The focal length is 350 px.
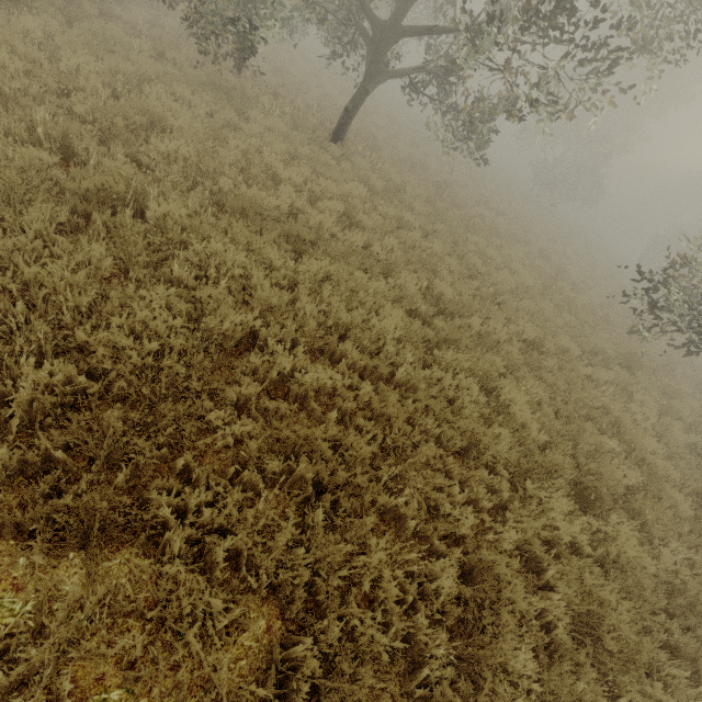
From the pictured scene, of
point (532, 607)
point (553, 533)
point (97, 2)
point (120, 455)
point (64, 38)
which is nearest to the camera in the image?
point (120, 455)

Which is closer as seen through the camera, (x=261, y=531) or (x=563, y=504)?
(x=261, y=531)

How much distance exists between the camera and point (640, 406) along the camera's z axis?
888 cm

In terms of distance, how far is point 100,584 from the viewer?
2383 millimetres

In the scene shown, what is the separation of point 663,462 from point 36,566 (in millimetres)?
9173

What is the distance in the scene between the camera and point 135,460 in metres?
2.75

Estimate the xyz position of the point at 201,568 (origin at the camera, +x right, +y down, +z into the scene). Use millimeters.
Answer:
(-1153, 1677, 2703)

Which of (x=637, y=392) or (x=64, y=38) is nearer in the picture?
(x=64, y=38)

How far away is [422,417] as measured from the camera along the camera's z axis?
4605 millimetres

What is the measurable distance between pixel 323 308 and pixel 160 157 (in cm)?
398

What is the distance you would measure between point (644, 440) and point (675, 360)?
1104 cm

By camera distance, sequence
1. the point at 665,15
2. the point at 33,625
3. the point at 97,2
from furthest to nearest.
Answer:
the point at 97,2 > the point at 665,15 > the point at 33,625

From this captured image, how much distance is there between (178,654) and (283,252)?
502 centimetres

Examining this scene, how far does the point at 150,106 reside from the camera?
640cm

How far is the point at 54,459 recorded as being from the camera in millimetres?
2611

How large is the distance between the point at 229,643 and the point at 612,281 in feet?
86.0

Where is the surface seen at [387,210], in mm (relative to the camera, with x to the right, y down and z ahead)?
(984, -3774, 9398)

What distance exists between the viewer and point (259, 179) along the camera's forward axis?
22.5 ft

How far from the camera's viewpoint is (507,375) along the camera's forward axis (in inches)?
262

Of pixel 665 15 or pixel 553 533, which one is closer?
pixel 553 533
